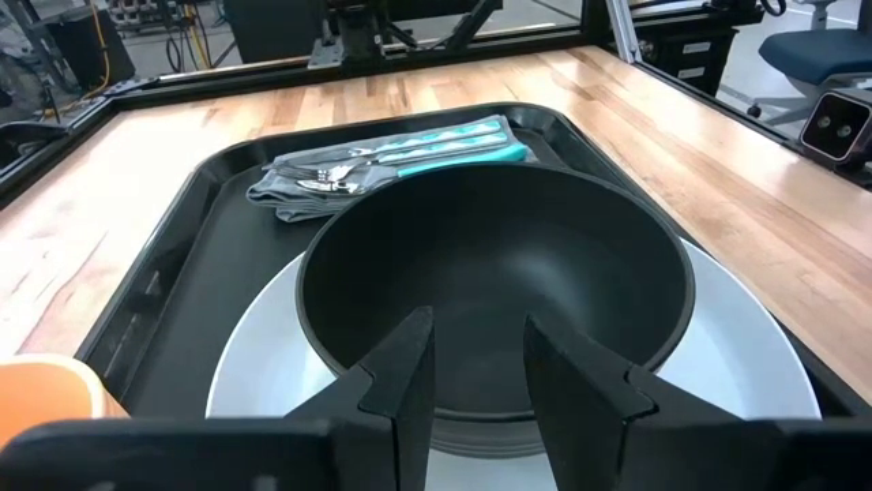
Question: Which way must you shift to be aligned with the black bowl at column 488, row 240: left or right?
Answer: right

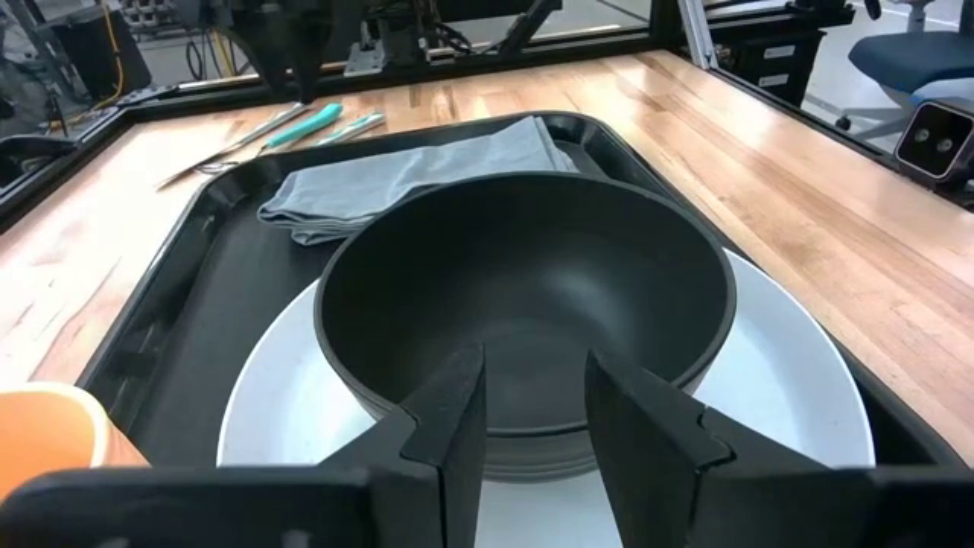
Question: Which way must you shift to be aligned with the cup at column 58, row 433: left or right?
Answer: left

